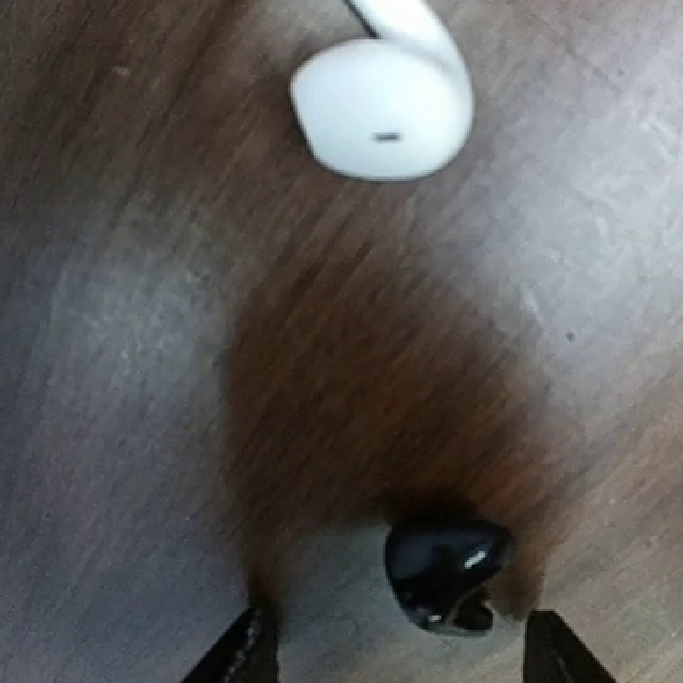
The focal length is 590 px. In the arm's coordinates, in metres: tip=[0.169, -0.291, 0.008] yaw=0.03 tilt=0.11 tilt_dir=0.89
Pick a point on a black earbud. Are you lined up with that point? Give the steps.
Black earbud: pixel (439, 560)
Spot straight below the gripper: (399, 629)
Gap right in the image ~ 0.005 m
Gap up in the image ~ 0.025 m
Image right, in the arm's axes = (cos(yaw), sin(yaw)) = (cos(0.03), sin(0.03)) = (1.000, 0.030)
Image up, in the arm's axes = (-sin(yaw), cos(yaw)) = (-0.030, 1.000)
Move = gap right * image right + gap up * image up = 0.005 * (1.000, 0.030) + 0.025 * (-0.030, 1.000) = (0.004, 0.025) m
New position = tip + move = (0.169, -0.291) + (0.004, 0.025) = (0.173, -0.266) m
Distance to move = sqrt(0.004**2 + 0.025**2) = 0.025 m
Lined up (within 0.02 m)? 0.025 >= 0.02, so no
